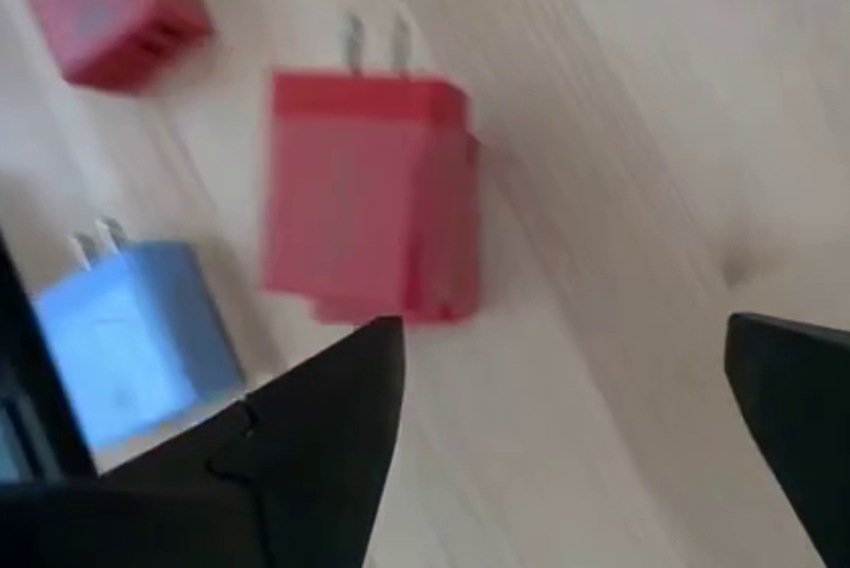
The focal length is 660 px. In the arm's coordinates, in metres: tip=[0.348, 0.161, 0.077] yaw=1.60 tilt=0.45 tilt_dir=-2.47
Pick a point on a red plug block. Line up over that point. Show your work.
Red plug block: at (118, 5)
Going straight down, the gripper lands at: (632, 297)
Offset right in the image ~ -0.157 m
Offset up in the image ~ 0.090 m
Image right, in the arm's axes = (cos(yaw), sin(yaw)) = (cos(1.60), sin(1.60)) = (-0.029, 1.000)
Image up, in the arm's axes = (-sin(yaw), cos(yaw)) = (-1.000, -0.029)
Move = offset right * image right + offset up * image up = -0.157 * (-0.029, 1.000) + 0.090 * (-1.000, -0.029) = (-0.085, -0.160) m
New position = tip + move = (0.348, 0.161) + (-0.085, -0.160) = (0.263, 0.001) m
Distance to move = sqrt((-0.085)**2 + (-0.160)**2) = 0.181 m
Lined up to begin with (within 0.02 m)? 0.181 >= 0.02, so no
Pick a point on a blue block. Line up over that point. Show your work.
Blue block: at (140, 348)
Going straight down, the gripper lands at: (632, 297)
Offset right in the image ~ -0.149 m
Offset up in the image ~ -0.019 m
Image right, in the arm's axes = (cos(yaw), sin(yaw)) = (cos(1.60), sin(1.60)) = (-0.029, 1.000)
Image up, in the arm's axes = (-sin(yaw), cos(yaw)) = (-1.000, -0.029)
Move = offset right * image right + offset up * image up = -0.149 * (-0.029, 1.000) + (-0.019) * (-1.000, -0.029) = (0.023, -0.148) m
New position = tip + move = (0.348, 0.161) + (0.023, -0.148) = (0.371, 0.013) m
Distance to move = sqrt(0.023**2 + (-0.148)**2) = 0.150 m
Lined up to begin with (within 0.02 m)? 0.150 >= 0.02, so no
